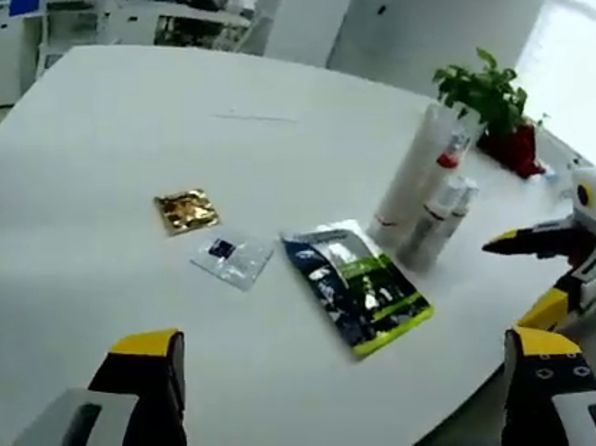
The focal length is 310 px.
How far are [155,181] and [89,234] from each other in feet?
0.388

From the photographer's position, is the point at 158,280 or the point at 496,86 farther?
the point at 496,86

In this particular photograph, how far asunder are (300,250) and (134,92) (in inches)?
19.78

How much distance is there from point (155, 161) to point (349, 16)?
3857 mm

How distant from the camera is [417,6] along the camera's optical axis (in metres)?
2.406

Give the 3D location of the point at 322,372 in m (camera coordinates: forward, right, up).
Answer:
(0.231, 0.016, -0.124)

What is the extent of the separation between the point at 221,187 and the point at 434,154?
0.863ft

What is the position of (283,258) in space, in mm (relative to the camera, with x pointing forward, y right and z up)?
(320, -16, -38)

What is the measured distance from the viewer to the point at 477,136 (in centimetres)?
95.3

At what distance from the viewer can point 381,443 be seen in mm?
186

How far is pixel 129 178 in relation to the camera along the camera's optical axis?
34.2 centimetres

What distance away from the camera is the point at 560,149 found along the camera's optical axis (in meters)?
1.611

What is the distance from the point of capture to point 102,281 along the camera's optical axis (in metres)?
0.232

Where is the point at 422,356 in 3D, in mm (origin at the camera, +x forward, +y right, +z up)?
(260, 117, -134)

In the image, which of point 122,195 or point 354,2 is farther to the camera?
point 354,2

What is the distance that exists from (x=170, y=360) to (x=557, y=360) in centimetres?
12.6

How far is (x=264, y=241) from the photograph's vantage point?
331 mm

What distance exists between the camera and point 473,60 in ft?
6.881

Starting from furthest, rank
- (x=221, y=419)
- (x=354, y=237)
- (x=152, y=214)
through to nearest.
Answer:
(x=354, y=237)
(x=152, y=214)
(x=221, y=419)

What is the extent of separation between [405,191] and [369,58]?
337.0cm

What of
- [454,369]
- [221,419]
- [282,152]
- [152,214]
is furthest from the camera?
[282,152]

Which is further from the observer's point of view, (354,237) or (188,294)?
(354,237)

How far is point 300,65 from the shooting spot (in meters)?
1.114
